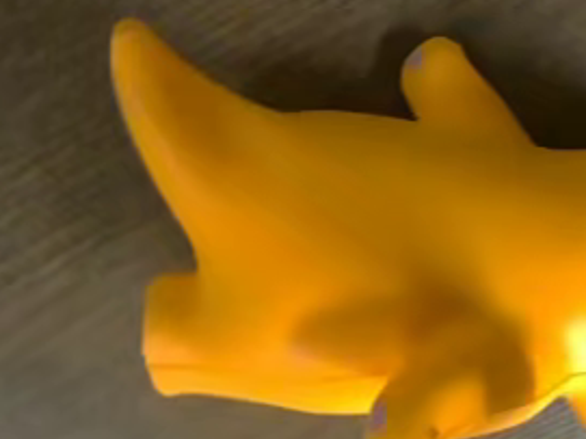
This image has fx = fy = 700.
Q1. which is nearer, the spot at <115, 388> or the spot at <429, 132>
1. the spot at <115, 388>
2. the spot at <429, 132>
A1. 2

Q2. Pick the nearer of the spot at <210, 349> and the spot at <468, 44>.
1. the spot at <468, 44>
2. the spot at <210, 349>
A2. 2

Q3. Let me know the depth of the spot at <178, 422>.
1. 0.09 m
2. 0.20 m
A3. 2

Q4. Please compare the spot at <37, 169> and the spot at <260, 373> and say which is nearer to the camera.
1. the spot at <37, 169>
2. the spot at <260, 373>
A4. 2

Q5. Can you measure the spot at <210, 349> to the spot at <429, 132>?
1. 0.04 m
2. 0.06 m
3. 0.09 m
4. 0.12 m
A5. 2

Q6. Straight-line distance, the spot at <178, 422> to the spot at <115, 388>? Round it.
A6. 0.02 m

